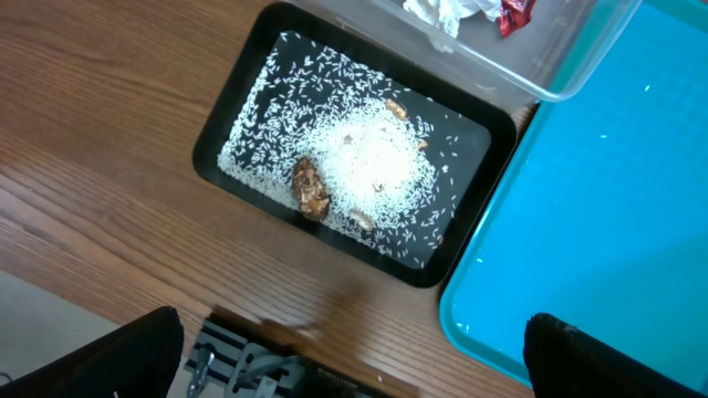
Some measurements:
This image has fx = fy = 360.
| jaw tips to the teal tray seen at (586, 253) forward along the gripper's axis | 23.8 centimetres |
| the black tray seen at (281, 18) depth (from camera) | 35.3 centimetres |
| side shift to align with the teal tray seen at (586, 253) | Right 24.1 centimetres |
